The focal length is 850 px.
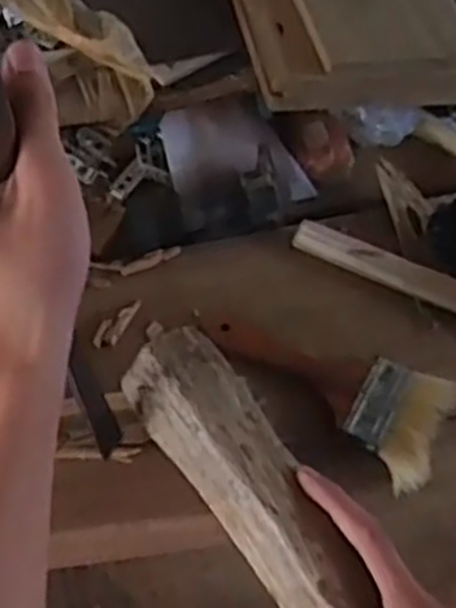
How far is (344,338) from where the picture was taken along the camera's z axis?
2.153 ft

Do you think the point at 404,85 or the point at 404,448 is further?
the point at 404,85

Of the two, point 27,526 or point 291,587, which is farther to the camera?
point 291,587

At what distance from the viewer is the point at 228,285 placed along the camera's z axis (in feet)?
2.208

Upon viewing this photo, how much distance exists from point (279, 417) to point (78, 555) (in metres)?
0.171

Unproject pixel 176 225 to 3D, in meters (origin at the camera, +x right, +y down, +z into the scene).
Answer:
(-0.042, -0.064, 0.690)

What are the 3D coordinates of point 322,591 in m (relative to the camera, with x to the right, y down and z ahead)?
(0.049, 0.150, 0.466)

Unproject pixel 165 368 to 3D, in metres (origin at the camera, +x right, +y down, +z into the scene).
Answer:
(-0.037, 0.037, 0.499)

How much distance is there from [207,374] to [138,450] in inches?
2.72

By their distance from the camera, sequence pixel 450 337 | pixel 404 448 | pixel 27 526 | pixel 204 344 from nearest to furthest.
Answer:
pixel 27 526 → pixel 204 344 → pixel 404 448 → pixel 450 337

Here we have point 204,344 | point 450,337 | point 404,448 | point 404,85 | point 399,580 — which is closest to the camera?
point 399,580

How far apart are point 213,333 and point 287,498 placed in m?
0.187

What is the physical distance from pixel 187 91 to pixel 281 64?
0.090 m

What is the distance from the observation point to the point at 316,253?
69.3 cm

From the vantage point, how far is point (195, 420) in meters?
0.493

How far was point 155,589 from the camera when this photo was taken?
1.781 feet

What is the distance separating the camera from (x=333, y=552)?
0.474 m

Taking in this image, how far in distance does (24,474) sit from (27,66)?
0.158m

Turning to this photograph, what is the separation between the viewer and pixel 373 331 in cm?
65.9

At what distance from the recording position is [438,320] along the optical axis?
66.5cm

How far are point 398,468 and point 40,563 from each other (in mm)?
321

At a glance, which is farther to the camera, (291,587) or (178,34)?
(178,34)

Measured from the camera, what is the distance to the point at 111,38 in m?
0.692
